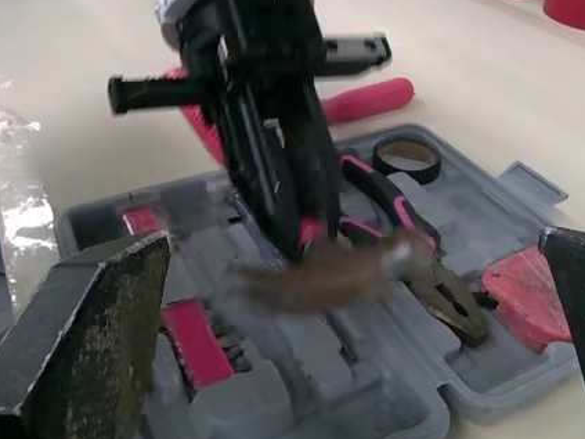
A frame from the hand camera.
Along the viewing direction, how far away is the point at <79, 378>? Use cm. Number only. 6.6
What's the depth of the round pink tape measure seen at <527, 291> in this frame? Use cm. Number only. 25.5
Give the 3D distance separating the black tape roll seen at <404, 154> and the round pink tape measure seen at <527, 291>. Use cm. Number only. 12.8
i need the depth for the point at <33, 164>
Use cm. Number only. 36.3
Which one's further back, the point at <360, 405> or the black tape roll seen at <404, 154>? black tape roll seen at <404, 154>
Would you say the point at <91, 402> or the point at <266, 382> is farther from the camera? point at <266, 382>
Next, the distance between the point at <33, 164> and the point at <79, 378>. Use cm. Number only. 33.7
